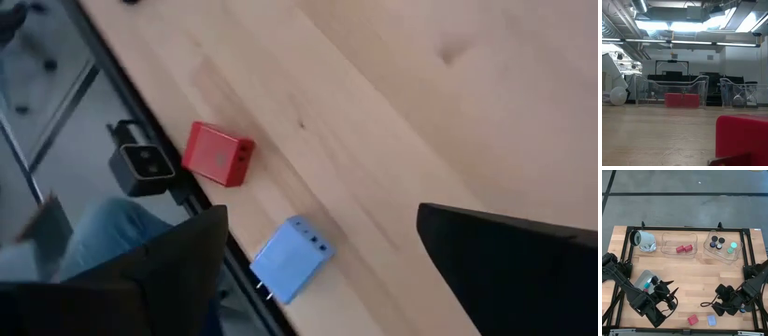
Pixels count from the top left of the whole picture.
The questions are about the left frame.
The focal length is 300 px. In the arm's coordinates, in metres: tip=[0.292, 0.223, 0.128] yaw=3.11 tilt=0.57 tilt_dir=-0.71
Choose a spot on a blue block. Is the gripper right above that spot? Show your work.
Blue block: at (292, 258)
Where the gripper would land: (392, 189)
Gap right in the image ≈ -0.072 m
Gap up in the image ≈ -0.055 m
Image right, in the arm's axes = (cos(yaw), sin(yaw)) = (cos(3.11), sin(3.11)) = (-1.000, 0.032)
Image up, in the arm's axes = (-sin(yaw), cos(yaw)) = (-0.032, -1.000)
Move = gap right × image right + gap up × image up = -0.072 × (-1.000, 0.032) + (-0.055) × (-0.032, -1.000) = (0.074, 0.053) m
New position = tip + move = (0.292, 0.223) + (0.074, 0.053) = (0.366, 0.276) m
Distance to move = √(0.074² + 0.053²) = 0.091 m
Lined up (within 0.02 m)? 0.091 ≥ 0.02, so no
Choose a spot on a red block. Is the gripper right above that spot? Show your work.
Red block: at (217, 153)
Where the gripper would land: (392, 189)
Gap right in the image ≈ -0.145 m
Gap up in the image ≈ 0.029 m
Image right, in the arm's axes = (cos(yaw), sin(yaw)) = (cos(3.11), sin(3.11)) = (-1.000, 0.032)
Image up, in the arm's axes = (-sin(yaw), cos(yaw)) = (-0.032, -1.000)
Move = gap right × image right + gap up × image up = -0.145 × (-1.000, 0.032) + 0.029 × (-0.032, -1.000) = (0.144, -0.034) m
New position = tip + move = (0.292, 0.223) + (0.144, -0.034) = (0.436, 0.189) m
Distance to move = √(0.144² + (-0.034)²) = 0.148 m
Lined up (within 0.02 m)? 0.148 ≥ 0.02, so no
